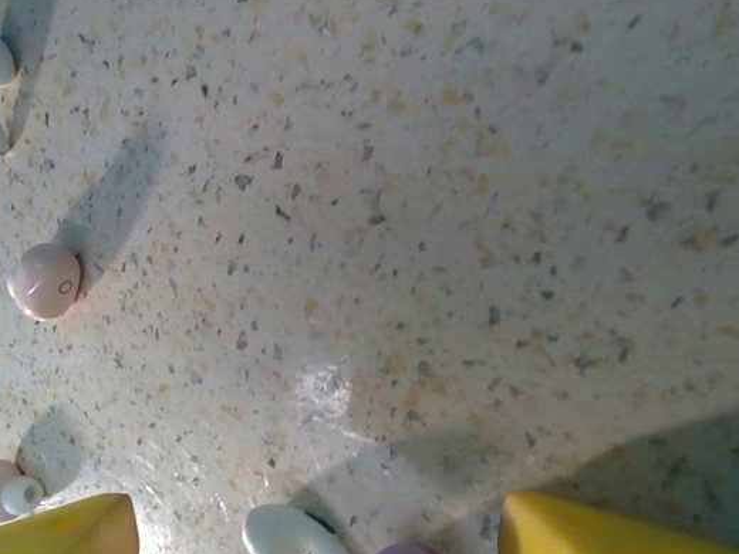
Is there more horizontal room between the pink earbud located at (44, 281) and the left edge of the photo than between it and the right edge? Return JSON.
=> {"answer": "no"}
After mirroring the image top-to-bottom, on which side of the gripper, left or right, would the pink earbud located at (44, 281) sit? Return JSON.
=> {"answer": "left"}
